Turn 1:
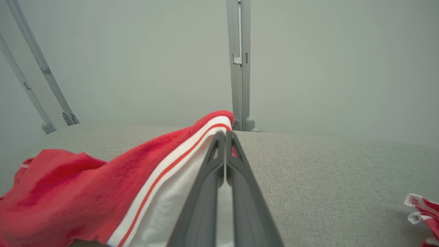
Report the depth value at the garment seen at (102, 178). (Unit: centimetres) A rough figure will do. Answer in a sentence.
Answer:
The distance between the lens and the garment seen at (102, 178) is 21 cm.
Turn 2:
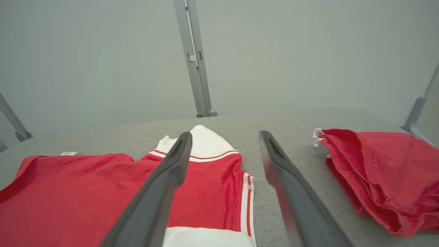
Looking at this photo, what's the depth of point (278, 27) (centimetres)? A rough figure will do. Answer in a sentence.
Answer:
Looking through the camera, point (278, 27) is about 61 cm away.
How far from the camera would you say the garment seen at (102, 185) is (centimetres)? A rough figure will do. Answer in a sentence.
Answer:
From the look of it, the garment seen at (102, 185) is 27 cm from the camera.
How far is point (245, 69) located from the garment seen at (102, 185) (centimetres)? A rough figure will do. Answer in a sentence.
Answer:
Measured point to point, point (245, 69) and the garment seen at (102, 185) are 60 cm apart.
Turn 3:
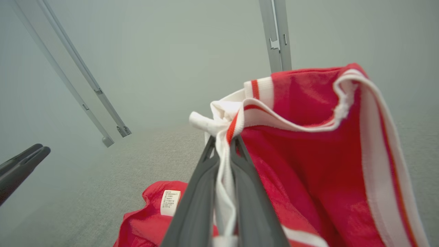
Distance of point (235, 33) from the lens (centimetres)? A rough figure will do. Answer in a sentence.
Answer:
In this image, the depth of point (235, 33) is roughly 59 cm.
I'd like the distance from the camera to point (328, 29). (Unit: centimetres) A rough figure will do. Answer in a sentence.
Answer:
The depth at point (328, 29) is 49 cm.
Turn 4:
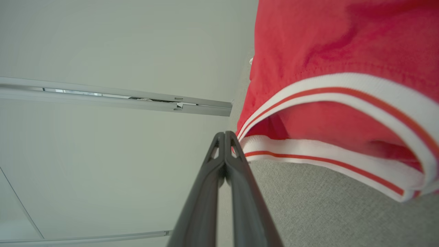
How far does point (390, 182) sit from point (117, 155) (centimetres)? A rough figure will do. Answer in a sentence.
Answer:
Point (117, 155) and point (390, 182) sit about 92 cm from each other.
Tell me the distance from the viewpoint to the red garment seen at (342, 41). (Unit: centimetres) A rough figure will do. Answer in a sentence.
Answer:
The camera is separated from the red garment seen at (342, 41) by 10 cm.
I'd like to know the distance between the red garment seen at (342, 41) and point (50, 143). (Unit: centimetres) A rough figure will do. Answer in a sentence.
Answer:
Going straight from the red garment seen at (342, 41) to point (50, 143) covers 101 cm.
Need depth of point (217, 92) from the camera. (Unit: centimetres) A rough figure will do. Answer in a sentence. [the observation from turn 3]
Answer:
The z-distance from the camera to point (217, 92) is 74 cm.
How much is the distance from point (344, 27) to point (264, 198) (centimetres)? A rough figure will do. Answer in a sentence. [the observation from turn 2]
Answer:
A string stretched from point (344, 27) to point (264, 198) would measure 69 cm.
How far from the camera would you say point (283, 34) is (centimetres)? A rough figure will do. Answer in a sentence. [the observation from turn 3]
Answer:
From the lens, point (283, 34) is about 55 cm away.
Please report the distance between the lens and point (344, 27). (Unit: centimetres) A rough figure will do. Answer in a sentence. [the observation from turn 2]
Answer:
The estimated depth of point (344, 27) from the camera is 59 cm.
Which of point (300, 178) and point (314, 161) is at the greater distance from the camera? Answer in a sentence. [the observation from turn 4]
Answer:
When point (300, 178) and point (314, 161) are compared by camera distance, the farther is point (300, 178).
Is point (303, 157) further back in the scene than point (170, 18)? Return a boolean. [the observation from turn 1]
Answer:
False
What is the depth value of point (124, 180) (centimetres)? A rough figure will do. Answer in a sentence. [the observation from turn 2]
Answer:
Point (124, 180) is at a depth of 27 cm.
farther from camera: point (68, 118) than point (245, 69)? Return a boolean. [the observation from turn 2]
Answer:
True
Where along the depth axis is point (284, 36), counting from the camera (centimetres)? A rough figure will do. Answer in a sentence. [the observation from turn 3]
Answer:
Relative to the camera, point (284, 36) sits at a depth of 55 cm.
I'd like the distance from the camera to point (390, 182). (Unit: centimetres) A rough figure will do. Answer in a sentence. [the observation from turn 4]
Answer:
From the look of it, point (390, 182) is 10 cm from the camera.
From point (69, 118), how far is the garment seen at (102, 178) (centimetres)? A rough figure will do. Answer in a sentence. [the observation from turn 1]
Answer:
The straight-line distance between point (69, 118) and the garment seen at (102, 178) is 109 cm.
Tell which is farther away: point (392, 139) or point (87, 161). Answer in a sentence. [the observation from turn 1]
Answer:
Ranking point (392, 139) and point (87, 161) by depth, the farther comes out as point (392, 139).
